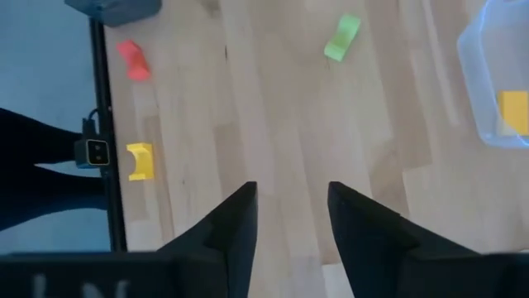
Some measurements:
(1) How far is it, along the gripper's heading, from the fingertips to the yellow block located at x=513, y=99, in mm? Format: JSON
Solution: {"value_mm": 273}
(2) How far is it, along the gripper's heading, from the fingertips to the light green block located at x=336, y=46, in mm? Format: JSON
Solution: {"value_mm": 360}
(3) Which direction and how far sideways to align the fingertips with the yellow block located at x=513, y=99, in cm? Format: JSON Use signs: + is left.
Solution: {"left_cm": -33.4}
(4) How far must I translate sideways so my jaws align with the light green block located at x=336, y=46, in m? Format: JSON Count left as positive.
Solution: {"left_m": -0.106}
